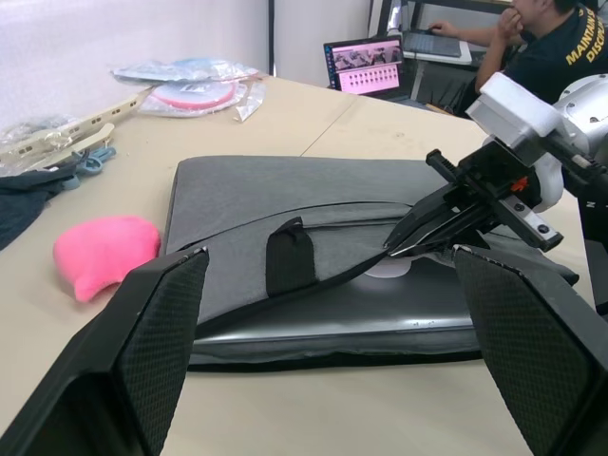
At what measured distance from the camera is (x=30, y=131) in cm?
54.9

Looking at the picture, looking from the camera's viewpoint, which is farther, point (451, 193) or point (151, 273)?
point (451, 193)

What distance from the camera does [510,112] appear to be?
22.4 centimetres

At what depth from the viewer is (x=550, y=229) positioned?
239mm

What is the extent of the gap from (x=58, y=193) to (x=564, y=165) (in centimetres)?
56.0

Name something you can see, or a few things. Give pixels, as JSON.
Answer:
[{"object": "seated person", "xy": [551, 43]}, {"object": "faint round logo", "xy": [389, 269]}]

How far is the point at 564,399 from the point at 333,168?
0.422 m

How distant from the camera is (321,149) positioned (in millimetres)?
617

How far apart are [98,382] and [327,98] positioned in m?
0.797

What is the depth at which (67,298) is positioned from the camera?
363 millimetres

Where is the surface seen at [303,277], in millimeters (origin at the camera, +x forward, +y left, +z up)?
(308, -1, -42)

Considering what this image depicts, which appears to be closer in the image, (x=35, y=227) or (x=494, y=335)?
(x=494, y=335)

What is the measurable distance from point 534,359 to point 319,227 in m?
0.285

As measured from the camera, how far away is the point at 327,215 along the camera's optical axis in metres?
0.363

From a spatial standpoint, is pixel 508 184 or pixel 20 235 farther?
pixel 20 235

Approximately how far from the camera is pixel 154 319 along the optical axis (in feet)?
0.223

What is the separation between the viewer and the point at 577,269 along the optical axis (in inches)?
15.43

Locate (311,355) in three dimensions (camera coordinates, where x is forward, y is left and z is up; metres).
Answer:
(0.306, -0.007, -0.105)
